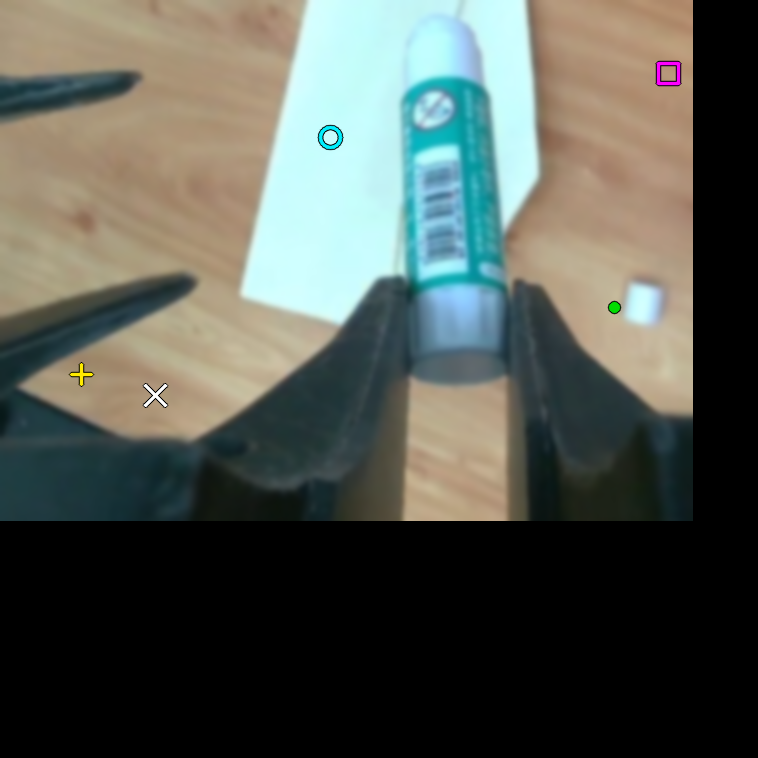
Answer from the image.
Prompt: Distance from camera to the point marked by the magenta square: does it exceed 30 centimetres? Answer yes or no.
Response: yes

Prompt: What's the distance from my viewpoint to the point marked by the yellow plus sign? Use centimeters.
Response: 52.0 centimetres

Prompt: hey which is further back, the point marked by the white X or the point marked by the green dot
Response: the point marked by the white X

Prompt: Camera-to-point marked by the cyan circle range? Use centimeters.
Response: 46.8 centimetres

